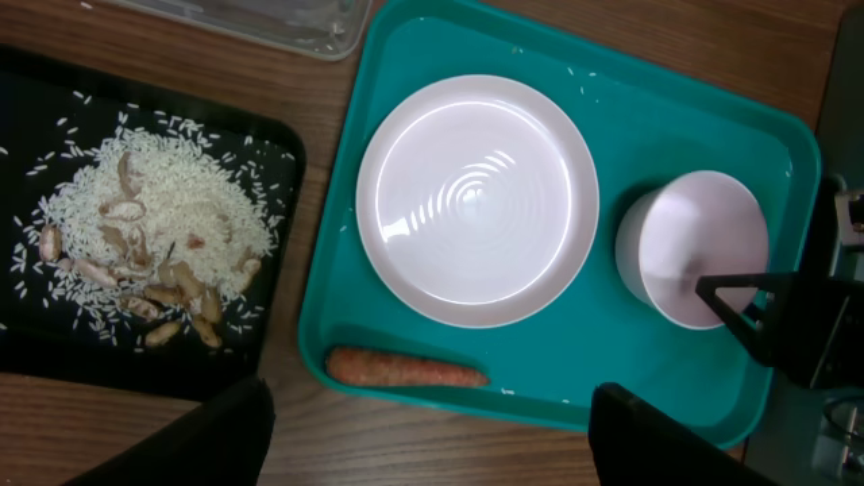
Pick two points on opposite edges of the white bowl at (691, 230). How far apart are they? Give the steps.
Actual size: about 12.3 cm
Edges: (645, 302), (741, 185)
Apparent size = sqrt((741 - 645)^2 + (302 - 185)^2) = 151 px
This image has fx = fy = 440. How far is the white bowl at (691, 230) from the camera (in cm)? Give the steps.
Distance from the camera = focal length * actual size / apparent size = 440 * 12.3 / 151 = 35.8 cm
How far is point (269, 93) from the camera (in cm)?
31.3
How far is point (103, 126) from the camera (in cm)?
29.0
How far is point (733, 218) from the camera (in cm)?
36.3
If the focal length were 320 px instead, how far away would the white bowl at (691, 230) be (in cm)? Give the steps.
Distance from the camera = focal length * actual size / apparent size = 320 * 12.3 / 151 = 26.1 cm
